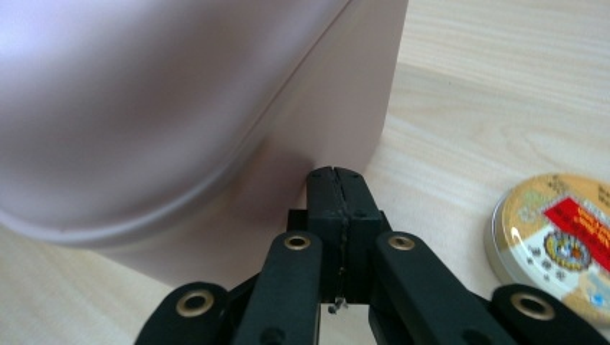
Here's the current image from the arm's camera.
Depth comparison of the surface at (364, 135) and the surface at (463, 88): the farther is the surface at (463, 88).
Comparing the surface at (452, 150) and the surface at (571, 48), the more distant object is the surface at (571, 48).
As far as I can tell, the surface at (510, 51) is 0.25 metres from the camera.
The surface at (331, 65) has a depth from the camera of 0.08 metres.
The camera is separated from the surface at (327, 207) by 0.08 metres.
The Euclidean distance from the surface at (452, 150) to the surface at (327, 207) measures 0.15 metres.
